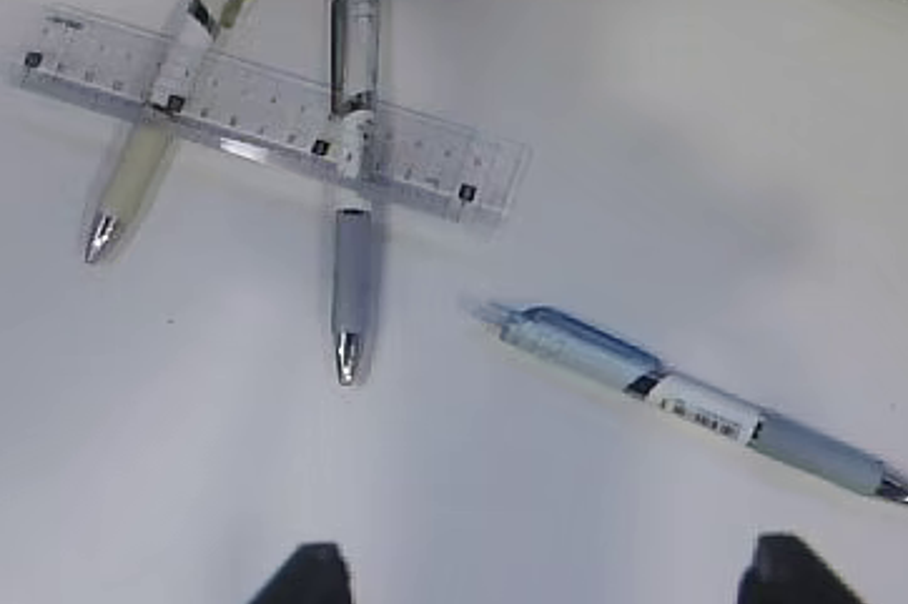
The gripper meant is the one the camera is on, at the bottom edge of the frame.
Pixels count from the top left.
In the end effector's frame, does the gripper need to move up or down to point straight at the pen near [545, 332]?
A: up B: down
B
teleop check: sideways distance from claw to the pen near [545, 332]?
0.7 cm right.
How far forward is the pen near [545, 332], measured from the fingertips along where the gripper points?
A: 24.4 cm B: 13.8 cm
A
